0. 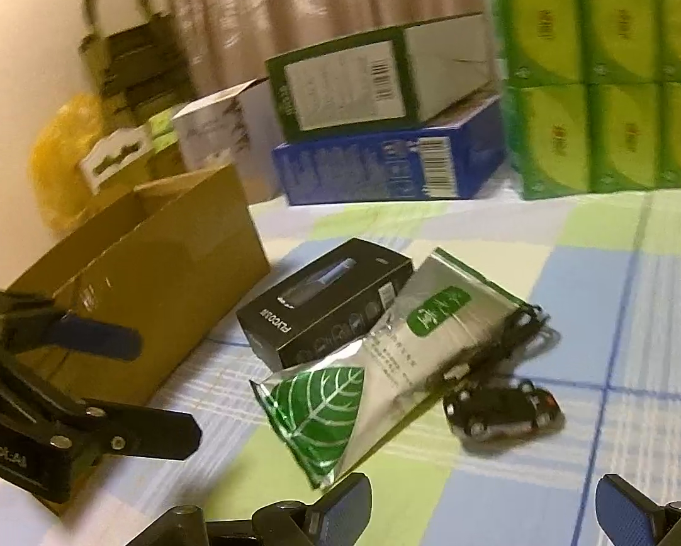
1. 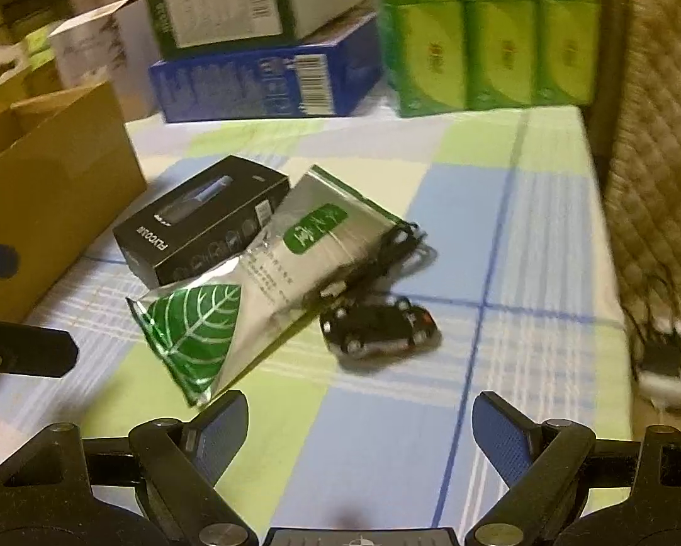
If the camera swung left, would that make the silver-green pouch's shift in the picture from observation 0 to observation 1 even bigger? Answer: No
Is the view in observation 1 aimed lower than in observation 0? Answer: Yes
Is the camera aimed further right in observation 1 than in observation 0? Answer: Yes
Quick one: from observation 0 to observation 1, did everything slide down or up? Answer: Up
